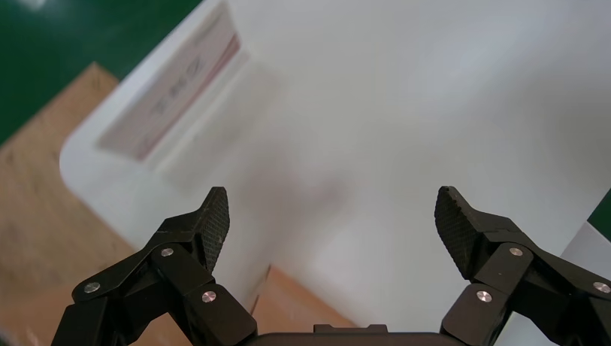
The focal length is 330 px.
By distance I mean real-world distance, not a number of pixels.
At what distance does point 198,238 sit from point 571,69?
0.443 metres

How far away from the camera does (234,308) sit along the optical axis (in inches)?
3.23

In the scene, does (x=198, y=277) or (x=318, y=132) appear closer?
(x=198, y=277)

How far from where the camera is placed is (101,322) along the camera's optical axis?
0.080m

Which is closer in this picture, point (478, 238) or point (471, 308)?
point (471, 308)

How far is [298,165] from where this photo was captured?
0.330 m

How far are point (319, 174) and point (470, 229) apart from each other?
21.4 cm

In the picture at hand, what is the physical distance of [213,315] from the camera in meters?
0.080

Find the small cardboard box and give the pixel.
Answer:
(295,303)

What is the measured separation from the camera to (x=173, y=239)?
0.115 m

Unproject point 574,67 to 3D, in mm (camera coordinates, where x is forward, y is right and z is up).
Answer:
(368, 304, 119)

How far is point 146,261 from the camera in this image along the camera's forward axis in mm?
106

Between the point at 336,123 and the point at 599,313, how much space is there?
0.275m

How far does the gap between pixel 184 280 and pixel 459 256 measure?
10.5 cm

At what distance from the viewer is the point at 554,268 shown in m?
0.097

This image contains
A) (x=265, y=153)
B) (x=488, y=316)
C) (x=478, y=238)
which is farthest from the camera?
(x=265, y=153)

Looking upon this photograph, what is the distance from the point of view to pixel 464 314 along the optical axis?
0.255 feet

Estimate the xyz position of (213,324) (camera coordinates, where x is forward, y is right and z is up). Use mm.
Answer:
(77, -22, -36)
